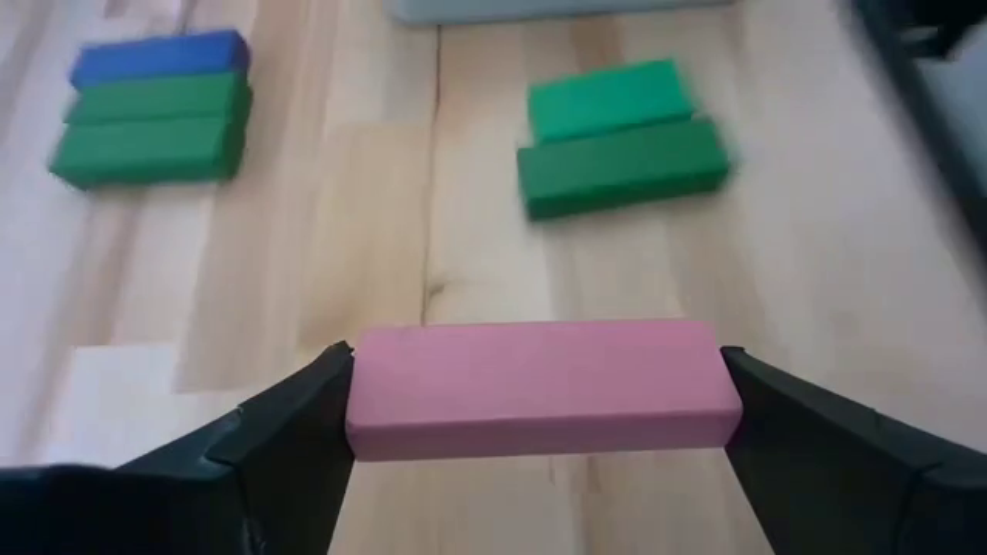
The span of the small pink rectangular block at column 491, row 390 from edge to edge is 0.026 m.
